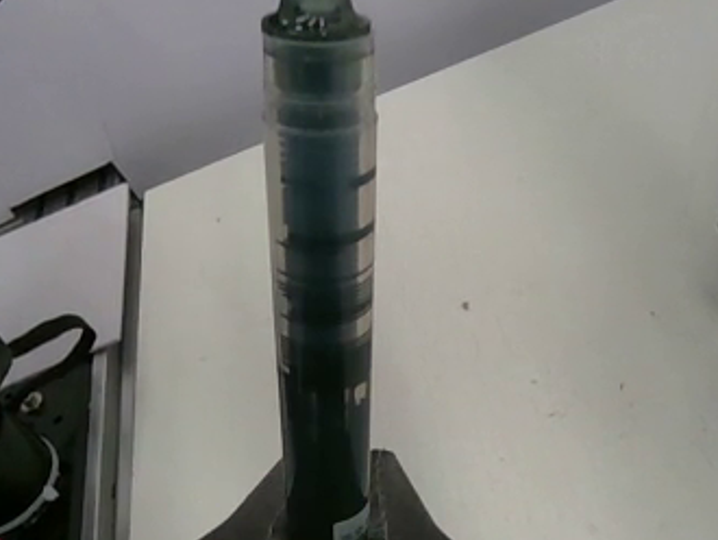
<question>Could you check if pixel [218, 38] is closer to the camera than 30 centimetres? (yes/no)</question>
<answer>No.</answer>
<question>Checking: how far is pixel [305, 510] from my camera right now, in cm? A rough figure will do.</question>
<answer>10 centimetres.</answer>
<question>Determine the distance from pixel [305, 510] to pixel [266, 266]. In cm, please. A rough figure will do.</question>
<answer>47 centimetres.</answer>
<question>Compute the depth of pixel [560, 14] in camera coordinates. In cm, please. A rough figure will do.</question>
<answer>70 centimetres.</answer>
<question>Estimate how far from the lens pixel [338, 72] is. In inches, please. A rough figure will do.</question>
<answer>3 inches.</answer>
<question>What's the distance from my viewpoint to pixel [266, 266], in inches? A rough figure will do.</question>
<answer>22 inches.</answer>
